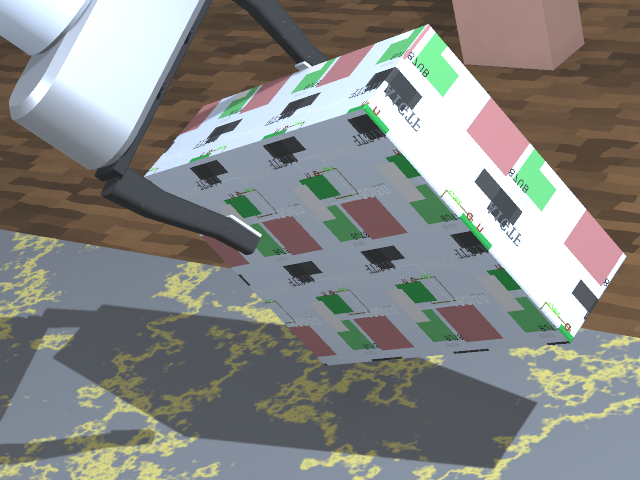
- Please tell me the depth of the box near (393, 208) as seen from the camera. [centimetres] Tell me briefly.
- Roughly 85.3 cm from the viewpoint.
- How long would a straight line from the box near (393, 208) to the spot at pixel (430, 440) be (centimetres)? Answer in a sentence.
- They're about 18.6 cm apart.
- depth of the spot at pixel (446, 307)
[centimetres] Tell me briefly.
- 89.9 cm, roughly.
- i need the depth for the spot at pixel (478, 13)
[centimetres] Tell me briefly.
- 315.7 cm or so.
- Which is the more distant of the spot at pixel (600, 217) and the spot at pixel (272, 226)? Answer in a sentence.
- The spot at pixel (600, 217), it's more distant.
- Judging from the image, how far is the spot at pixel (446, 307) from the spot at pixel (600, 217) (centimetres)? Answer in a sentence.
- That's roughly 173.6 cm.
